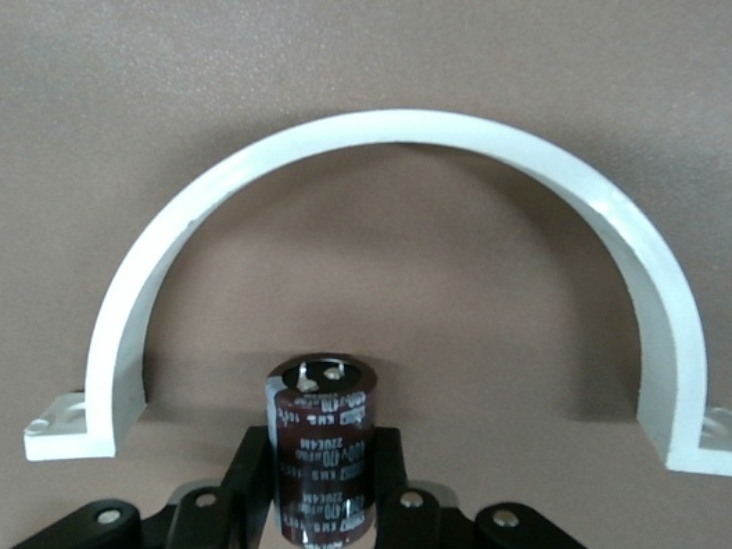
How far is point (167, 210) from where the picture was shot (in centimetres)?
12.8

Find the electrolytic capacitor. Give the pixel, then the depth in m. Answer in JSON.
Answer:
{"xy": [319, 442], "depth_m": 0.134}

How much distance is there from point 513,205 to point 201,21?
9.4 cm

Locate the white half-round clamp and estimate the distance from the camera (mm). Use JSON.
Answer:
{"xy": [391, 131], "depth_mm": 120}

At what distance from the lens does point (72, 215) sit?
0.15 m

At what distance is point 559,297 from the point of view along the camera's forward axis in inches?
6.09

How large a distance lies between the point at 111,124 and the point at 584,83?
4.88 inches

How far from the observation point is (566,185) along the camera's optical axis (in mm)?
124

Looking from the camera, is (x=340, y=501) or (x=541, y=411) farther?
(x=541, y=411)

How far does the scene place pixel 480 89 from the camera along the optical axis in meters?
0.14

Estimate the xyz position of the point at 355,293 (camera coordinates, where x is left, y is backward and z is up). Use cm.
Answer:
(0.3, -15.4, -0.5)

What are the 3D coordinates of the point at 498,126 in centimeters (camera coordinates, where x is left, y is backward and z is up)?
(-2.9, -11.9, 3.3)

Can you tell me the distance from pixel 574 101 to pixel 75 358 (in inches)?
6.27

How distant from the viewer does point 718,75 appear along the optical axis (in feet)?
0.45

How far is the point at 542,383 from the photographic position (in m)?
0.16

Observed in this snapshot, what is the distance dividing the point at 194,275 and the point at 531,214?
96mm

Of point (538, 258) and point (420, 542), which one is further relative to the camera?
point (538, 258)

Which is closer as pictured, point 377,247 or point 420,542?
point 420,542

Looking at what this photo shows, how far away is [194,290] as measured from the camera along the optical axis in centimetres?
15.4
